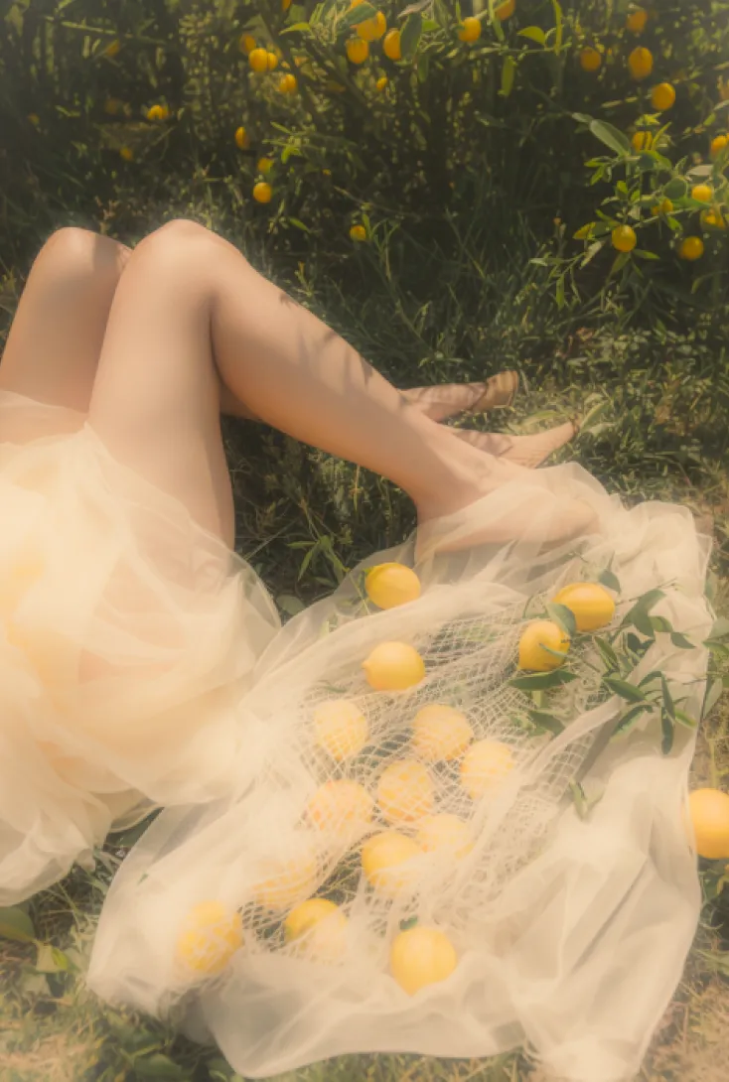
est. distance the green leaf near column 541, row 681 to the lemon on fabric near column 210, row 938 - 0.43 m
depth to point column 150, row 369 - 1.34 m
camera-to-lemon on fabric near column 210, row 938 distance - 1.18 m
less depth (point column 288, row 242 vs point column 366, row 706) - point column 366, row 706
